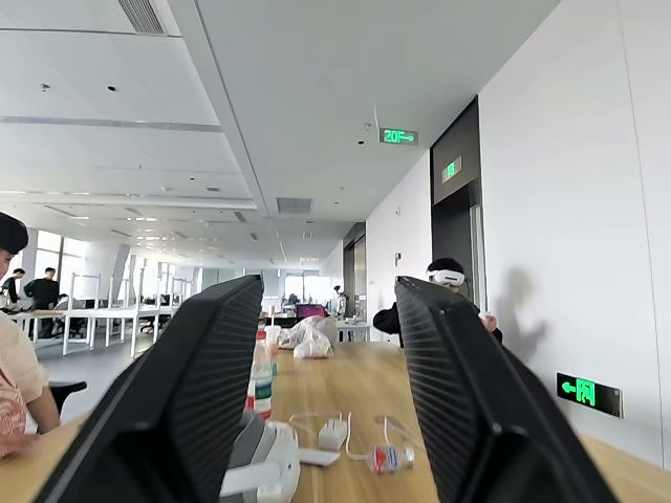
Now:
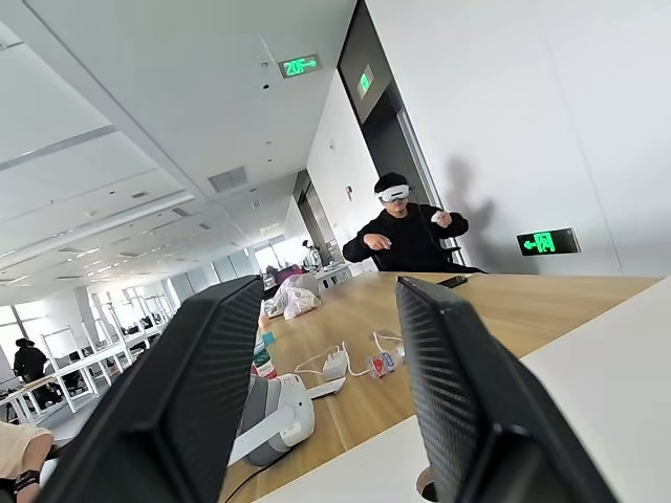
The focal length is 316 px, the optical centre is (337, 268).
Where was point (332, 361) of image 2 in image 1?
[332, 428]
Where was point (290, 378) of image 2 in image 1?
[287, 431]
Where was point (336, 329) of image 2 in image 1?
[341, 390]
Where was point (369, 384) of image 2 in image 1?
[363, 473]
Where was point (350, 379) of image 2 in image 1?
[344, 459]
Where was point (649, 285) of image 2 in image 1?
out of view
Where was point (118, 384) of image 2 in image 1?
on the gripper
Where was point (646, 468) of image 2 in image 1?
out of view
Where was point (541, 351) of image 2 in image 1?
out of view
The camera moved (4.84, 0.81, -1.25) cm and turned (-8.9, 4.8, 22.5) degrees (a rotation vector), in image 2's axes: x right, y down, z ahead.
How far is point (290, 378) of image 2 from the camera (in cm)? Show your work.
Match in image 1: (287, 431)
Lens distortion: small
With the camera's turn undone = (287, 431) rotated by (8.9, -4.8, -22.5) degrees = (318, 386)
Disparity in x = 318 - 290 = 28 px
Pixels from centre = 318 - 337 = -19 px
Depth = (focal length * move right - pixels from centre * move ahead) / disparity = (316 * 4.84 - (-19) * (-1.25)) / 28 = (1529.44 - 23.75) / 28 = 1505.69 / 28 = 53.8 cm
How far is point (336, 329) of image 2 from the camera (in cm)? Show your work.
Match in image 1: (341, 390)
Lens distortion: small
With the camera's turn undone = (341, 390) rotated by (8.9, -4.8, -22.5) degrees = (351, 332)
Disparity in x = 351 - 336 = 15 px
Pixels from centre = 351 - 337 = 14 px
Depth = (focal length * move right - pixels from centre * move ahead) / disparity = (316 * 4.84 - 14 * (-1.25)) / 15 = (1529.44 - (-17.5)) / 15 = 1546.94 / 15 = 103.1 cm
